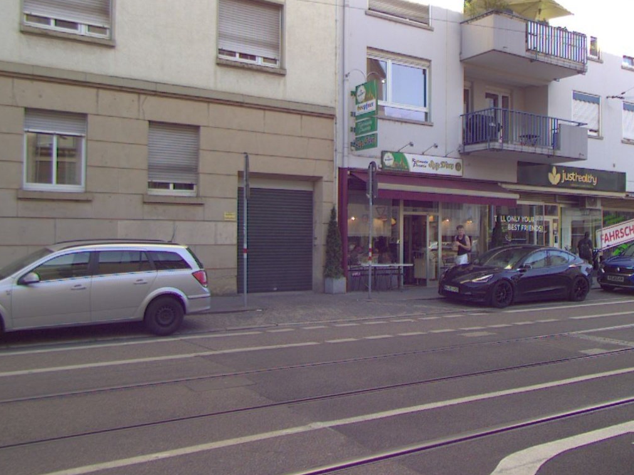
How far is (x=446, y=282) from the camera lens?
14749mm

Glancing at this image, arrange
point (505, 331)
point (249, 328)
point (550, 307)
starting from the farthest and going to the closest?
point (550, 307)
point (249, 328)
point (505, 331)

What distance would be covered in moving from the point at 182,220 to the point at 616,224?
1909cm

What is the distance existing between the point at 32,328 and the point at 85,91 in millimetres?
5457

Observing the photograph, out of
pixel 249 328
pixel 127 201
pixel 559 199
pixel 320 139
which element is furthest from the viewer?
pixel 559 199

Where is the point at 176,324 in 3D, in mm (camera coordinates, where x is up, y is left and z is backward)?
(-1460, 2416, -10956)

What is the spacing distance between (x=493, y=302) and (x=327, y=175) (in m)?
5.42

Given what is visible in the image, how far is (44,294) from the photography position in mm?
9616

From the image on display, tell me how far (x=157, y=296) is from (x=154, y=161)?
16.2 ft

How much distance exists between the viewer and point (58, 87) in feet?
43.6

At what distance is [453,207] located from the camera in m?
19.9

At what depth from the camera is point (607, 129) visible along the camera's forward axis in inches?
888

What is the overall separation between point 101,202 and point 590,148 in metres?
17.1

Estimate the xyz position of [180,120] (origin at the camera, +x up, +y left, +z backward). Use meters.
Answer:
(2.65, 3.17, -14.69)

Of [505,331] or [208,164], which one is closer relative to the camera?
[505,331]

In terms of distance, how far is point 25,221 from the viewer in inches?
514

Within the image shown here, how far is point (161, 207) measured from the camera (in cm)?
1441

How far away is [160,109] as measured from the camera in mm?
14340

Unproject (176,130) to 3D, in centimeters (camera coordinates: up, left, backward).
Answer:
(244, 328, -1474)

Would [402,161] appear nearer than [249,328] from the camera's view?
No

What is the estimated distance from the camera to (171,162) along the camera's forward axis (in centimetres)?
1470

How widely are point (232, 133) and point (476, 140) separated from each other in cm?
732

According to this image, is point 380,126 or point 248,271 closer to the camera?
point 248,271
